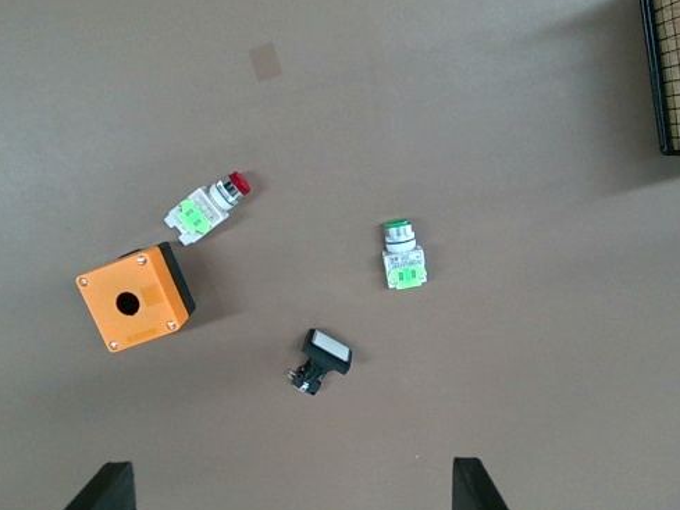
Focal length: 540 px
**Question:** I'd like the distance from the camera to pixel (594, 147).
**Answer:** 52 cm

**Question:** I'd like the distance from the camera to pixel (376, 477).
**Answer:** 59 cm

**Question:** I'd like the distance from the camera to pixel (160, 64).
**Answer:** 50 cm

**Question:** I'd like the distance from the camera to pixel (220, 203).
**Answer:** 50 cm

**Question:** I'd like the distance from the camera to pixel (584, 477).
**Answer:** 59 cm

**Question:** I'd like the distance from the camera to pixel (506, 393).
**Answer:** 57 cm

